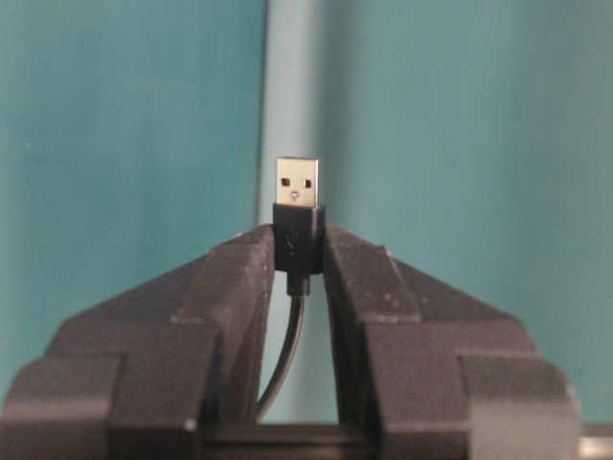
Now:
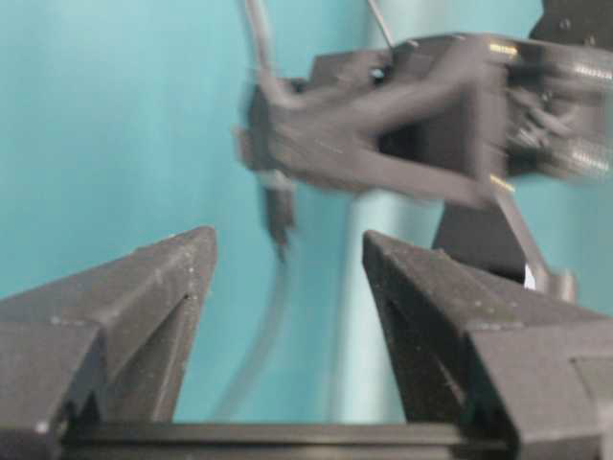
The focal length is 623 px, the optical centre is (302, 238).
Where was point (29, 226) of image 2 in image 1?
out of view
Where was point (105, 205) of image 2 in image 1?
out of view
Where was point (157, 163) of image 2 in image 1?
out of view
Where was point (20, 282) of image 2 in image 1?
out of view
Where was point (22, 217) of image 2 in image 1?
out of view
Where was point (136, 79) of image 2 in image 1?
out of view
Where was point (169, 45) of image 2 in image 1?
out of view
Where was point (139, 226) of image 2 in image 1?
out of view
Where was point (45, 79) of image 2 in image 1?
out of view
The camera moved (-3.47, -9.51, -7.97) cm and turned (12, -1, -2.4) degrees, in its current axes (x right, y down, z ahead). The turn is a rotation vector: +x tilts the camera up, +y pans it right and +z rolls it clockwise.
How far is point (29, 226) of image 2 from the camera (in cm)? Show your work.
In image 1: out of view, so can't triangulate
Depth by eye ≈ 30.5 cm
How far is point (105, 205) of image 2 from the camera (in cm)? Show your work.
In image 1: out of view, so can't triangulate
Depth by eye ≈ 34.9 cm
